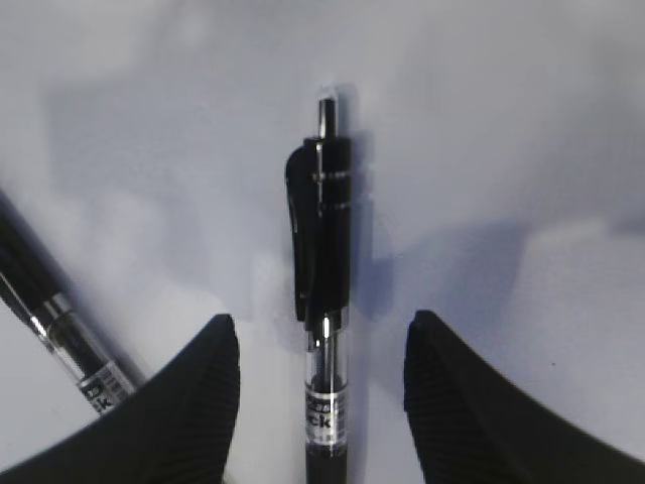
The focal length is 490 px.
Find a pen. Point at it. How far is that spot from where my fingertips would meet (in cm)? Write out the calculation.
Where the fingertips would meet: at (320, 327), depth: about 12.1 cm
Pen: at (325, 301), depth: about 12.4 cm
Ahead = object depth - fingertip depth = 12.4 - 12.1 = 0.3 cm
Right of the fingertips: about 0.1 cm
Down from the fingertips: about -0.6 cm
Distance = sqrt(ahead^2 + right^2 + down^2) = sqrt(0.3^2 + 0.1^2 + (-0.6)^2) = 0.7 cm
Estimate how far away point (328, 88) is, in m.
0.120
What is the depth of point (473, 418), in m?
0.075
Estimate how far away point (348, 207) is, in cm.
12.2
